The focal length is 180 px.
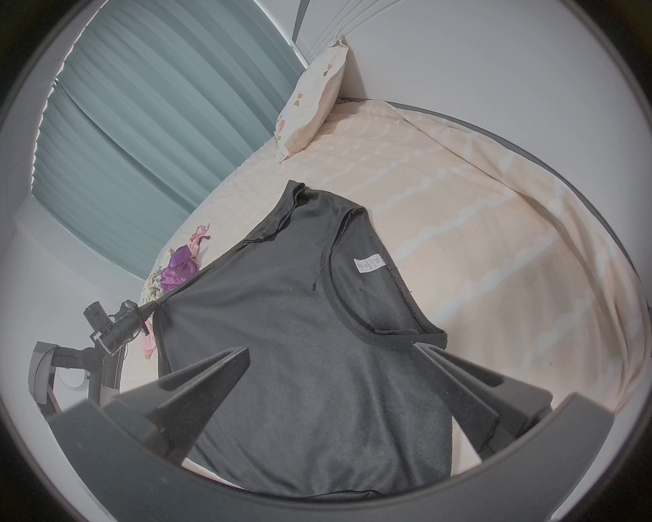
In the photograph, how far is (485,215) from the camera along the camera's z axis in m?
0.149

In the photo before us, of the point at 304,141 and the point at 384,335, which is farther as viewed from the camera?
the point at 304,141

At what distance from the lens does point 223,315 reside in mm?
280

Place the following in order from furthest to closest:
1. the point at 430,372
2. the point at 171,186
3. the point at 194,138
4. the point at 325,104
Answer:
1. the point at 171,186
2. the point at 194,138
3. the point at 325,104
4. the point at 430,372

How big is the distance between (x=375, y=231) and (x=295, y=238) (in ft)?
0.420

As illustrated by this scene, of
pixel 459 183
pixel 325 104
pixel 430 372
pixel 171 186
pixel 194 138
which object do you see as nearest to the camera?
pixel 430 372

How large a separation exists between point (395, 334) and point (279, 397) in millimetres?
143

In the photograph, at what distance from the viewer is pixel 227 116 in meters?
0.998

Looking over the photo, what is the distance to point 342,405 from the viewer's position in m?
0.130

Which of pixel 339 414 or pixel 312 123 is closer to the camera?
pixel 339 414

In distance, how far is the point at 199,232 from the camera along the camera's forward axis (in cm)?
61.4

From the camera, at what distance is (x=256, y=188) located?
1.728 feet

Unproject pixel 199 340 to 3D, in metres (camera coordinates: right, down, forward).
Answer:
(-0.232, 0.146, 0.265)

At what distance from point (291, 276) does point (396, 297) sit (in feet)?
0.472

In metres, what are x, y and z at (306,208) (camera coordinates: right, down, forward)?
(-0.033, -0.091, 0.300)

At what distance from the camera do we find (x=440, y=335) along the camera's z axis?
0.114 metres

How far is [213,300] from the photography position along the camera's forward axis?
31.4 centimetres

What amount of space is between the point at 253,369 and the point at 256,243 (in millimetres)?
225

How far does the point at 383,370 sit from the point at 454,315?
0.249 ft

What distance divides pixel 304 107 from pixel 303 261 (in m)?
0.491

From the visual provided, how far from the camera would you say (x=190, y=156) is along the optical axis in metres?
1.127

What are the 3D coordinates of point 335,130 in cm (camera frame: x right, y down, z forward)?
(3.2, -39.9, 46.4)

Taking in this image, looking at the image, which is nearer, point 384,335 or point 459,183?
point 384,335
